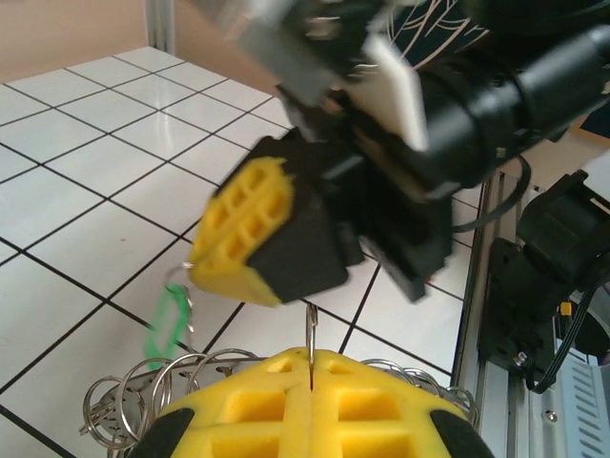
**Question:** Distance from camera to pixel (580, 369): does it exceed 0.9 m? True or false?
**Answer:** false

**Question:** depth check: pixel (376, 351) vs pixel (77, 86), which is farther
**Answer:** pixel (77, 86)

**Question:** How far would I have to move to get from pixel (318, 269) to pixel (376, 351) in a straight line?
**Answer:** 0.22 m

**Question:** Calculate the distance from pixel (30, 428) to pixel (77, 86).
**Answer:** 0.52 m

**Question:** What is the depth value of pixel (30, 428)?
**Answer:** 0.25 m

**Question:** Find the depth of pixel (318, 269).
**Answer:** 0.16 m

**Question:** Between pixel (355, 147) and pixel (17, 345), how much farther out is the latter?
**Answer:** 0.14 m

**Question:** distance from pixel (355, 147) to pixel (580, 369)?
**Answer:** 0.39 m

